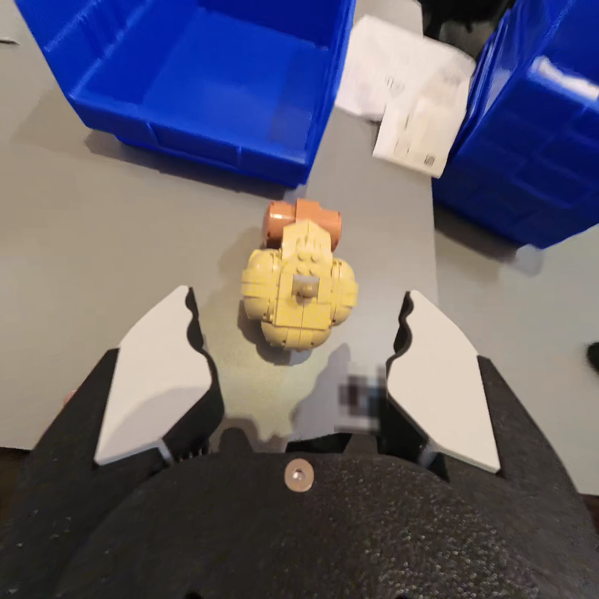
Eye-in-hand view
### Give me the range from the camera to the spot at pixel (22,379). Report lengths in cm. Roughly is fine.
The depth is 18cm.

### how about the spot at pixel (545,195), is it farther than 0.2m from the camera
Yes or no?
yes

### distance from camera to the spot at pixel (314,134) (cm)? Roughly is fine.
Somewhere near 23cm.

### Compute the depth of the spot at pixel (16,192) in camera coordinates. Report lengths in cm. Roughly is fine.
Roughly 22cm.

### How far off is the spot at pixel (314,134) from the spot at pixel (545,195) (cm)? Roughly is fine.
Around 28cm, point to point.

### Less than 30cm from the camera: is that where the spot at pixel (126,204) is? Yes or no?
yes

